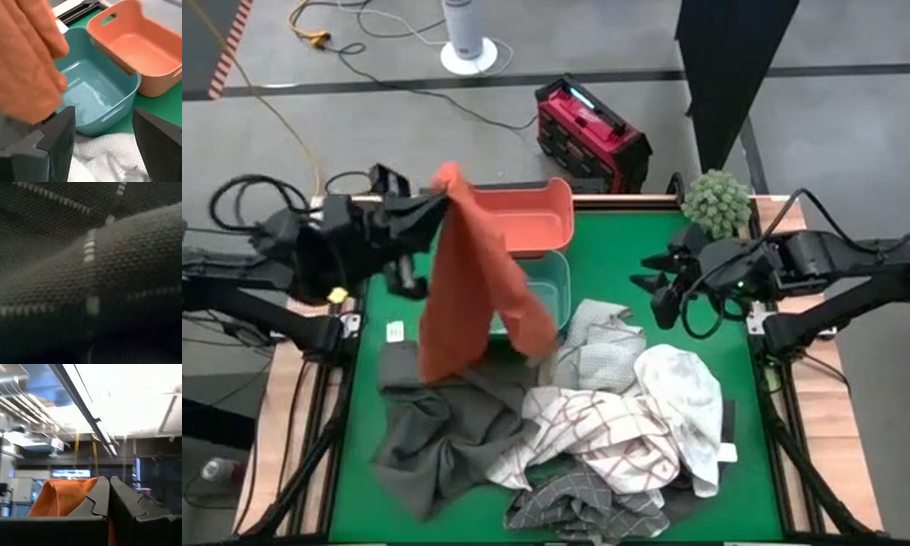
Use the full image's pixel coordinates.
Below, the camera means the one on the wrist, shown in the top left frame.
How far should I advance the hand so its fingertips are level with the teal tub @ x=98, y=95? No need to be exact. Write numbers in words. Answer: Three hundred sixty millimetres
